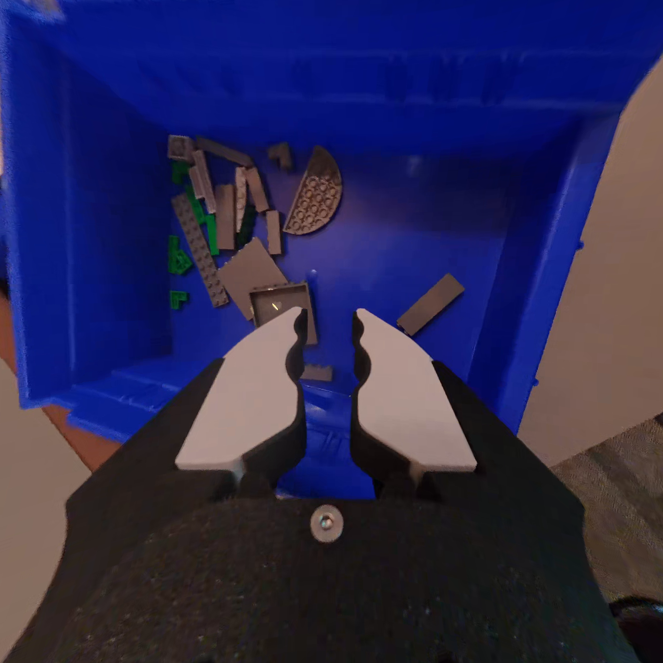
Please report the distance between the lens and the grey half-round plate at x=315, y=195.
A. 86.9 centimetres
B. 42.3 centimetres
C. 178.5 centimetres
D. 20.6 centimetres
D.

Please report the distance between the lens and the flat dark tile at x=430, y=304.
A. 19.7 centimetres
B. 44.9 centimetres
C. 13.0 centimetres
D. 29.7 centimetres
A.

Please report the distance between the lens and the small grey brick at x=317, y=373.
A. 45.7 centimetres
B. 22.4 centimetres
B.

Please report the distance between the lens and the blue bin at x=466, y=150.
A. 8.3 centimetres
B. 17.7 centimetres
B.

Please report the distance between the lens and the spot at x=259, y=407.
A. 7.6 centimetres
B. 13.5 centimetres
A.

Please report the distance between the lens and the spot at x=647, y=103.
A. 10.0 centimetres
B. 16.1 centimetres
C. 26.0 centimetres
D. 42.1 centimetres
B.

